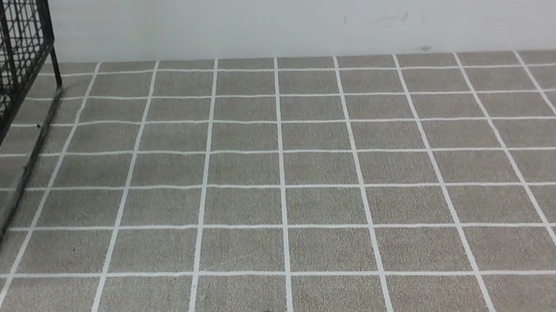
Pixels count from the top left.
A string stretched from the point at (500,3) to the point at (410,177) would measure 0.209 metres.
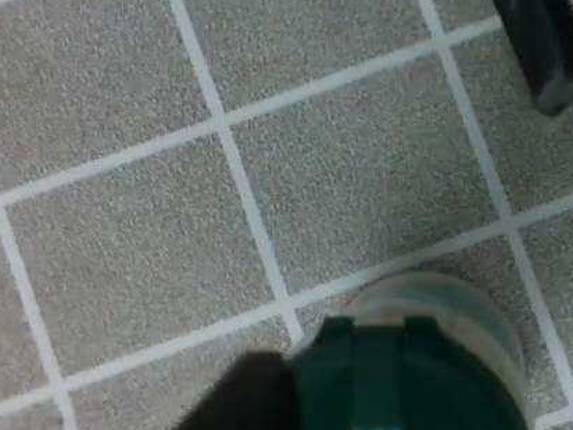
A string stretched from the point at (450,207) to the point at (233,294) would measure 0.047 metres.
